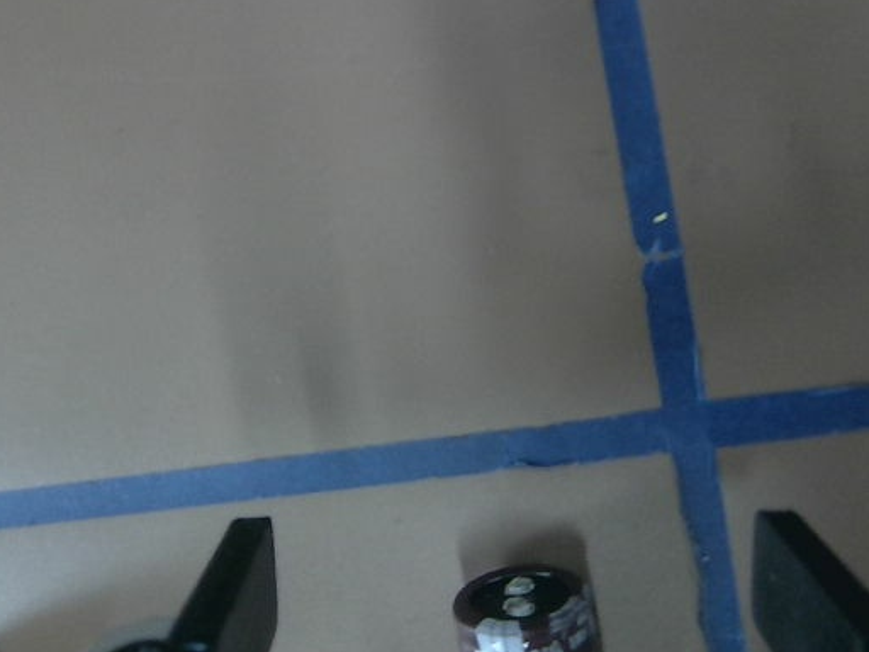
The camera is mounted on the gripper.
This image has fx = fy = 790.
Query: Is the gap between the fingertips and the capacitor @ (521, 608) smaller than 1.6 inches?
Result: yes
